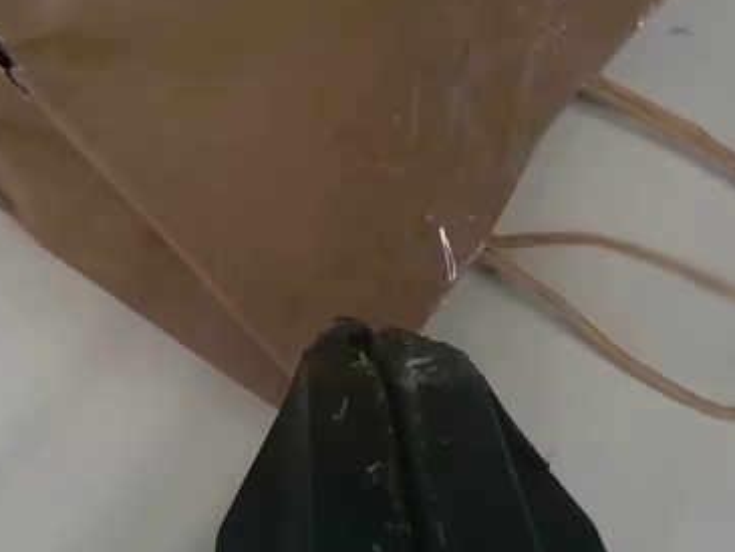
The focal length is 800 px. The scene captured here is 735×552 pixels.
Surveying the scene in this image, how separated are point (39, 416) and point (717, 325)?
174mm

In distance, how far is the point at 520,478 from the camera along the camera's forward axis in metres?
0.069

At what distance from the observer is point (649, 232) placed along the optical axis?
22.3cm

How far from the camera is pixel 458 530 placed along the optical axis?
0.061 m

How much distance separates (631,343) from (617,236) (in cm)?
3.1

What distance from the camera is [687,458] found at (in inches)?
7.60

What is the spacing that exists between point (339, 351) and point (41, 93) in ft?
0.232

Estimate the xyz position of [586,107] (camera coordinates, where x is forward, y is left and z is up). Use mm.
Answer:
(242, -65, 50)

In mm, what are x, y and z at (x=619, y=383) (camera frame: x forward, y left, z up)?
(201, -62, -27)

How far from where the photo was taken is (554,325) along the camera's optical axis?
0.679 ft

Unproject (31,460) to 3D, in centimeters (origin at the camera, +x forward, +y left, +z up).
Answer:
(19.0, 8.3, -4.5)

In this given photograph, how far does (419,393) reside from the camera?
0.243 feet

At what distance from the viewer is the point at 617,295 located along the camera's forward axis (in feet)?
0.698

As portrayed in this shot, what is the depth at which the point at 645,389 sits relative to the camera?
20.1 centimetres

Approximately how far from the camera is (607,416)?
19.7 centimetres

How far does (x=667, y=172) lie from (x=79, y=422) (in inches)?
6.86
